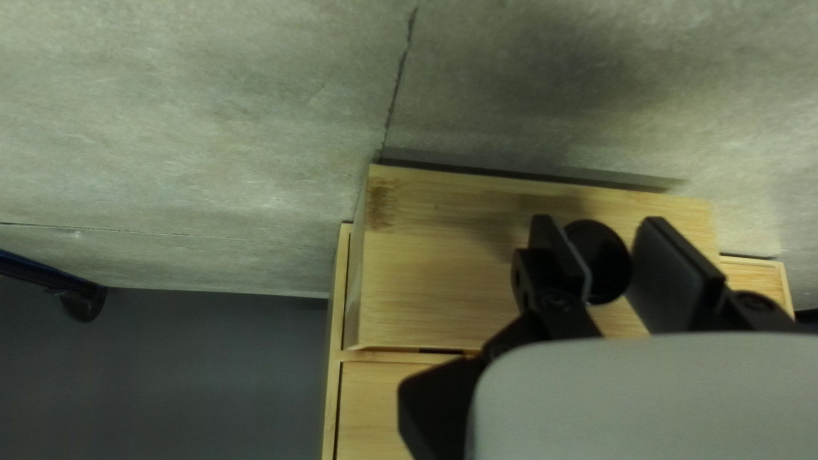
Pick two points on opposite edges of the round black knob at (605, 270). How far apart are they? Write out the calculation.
Real size ≈ 2.9 cm
Edges: (589, 219), (615, 299)
Size in pixels = sqrt((615 - 589)^2 + (299 - 219)^2) = 84 px
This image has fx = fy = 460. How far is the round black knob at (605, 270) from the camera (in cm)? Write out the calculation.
Depth = focal length * real size / size in pixels = 460 * 2.9 / 84 = 15.9 cm
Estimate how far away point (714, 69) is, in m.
0.136
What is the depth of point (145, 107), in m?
0.167
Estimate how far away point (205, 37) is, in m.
0.129
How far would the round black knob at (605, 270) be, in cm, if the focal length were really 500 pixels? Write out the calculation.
Depth = focal length * real size / size in pixels = 500 * 2.9 / 84 = 17.3 cm
